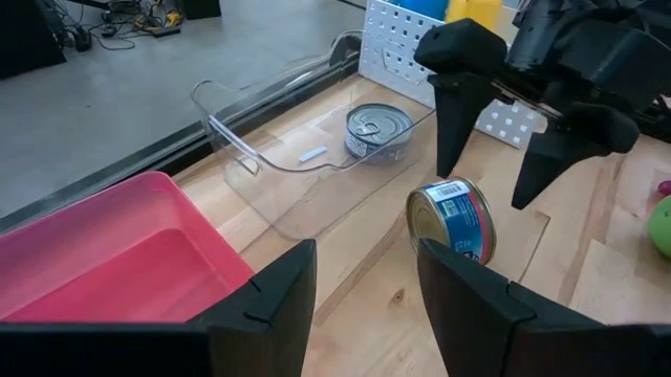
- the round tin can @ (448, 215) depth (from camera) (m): 0.273
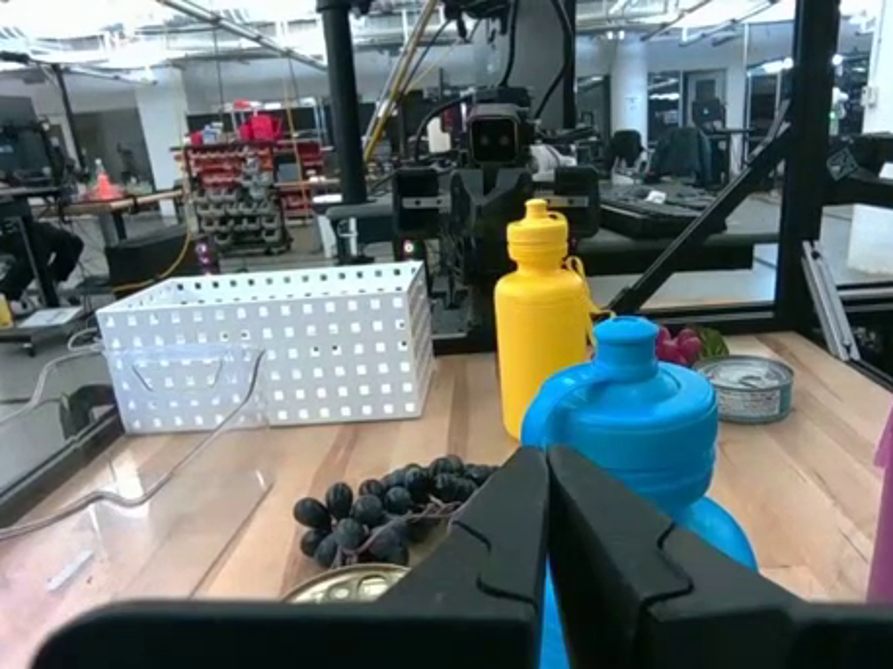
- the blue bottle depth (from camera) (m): 0.154
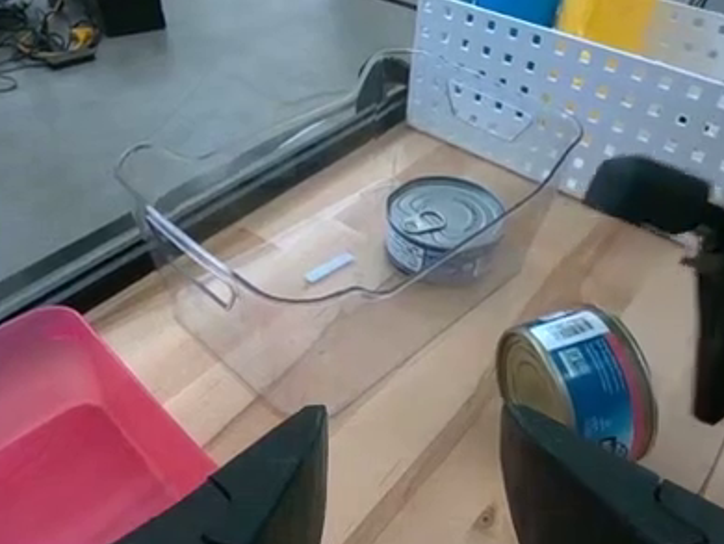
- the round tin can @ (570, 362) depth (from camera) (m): 0.274
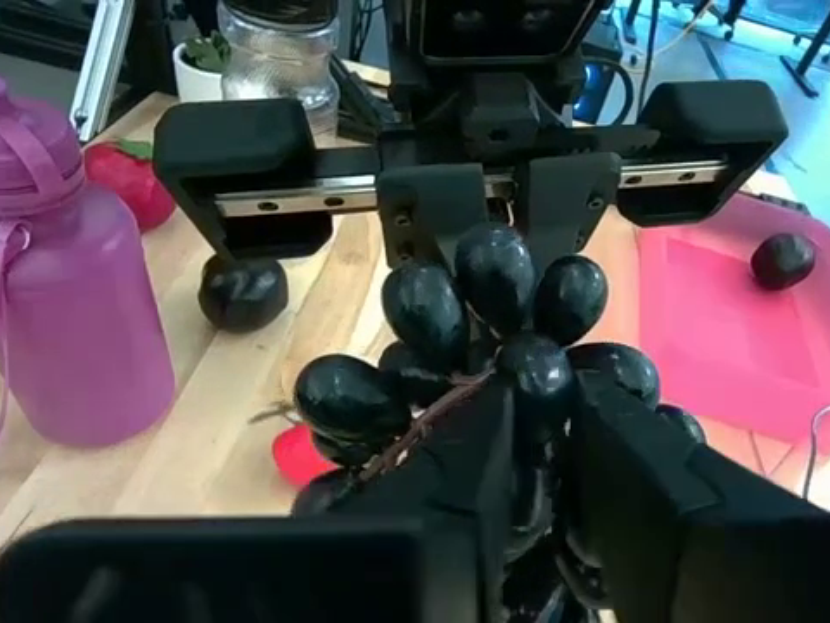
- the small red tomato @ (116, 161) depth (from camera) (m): 0.395
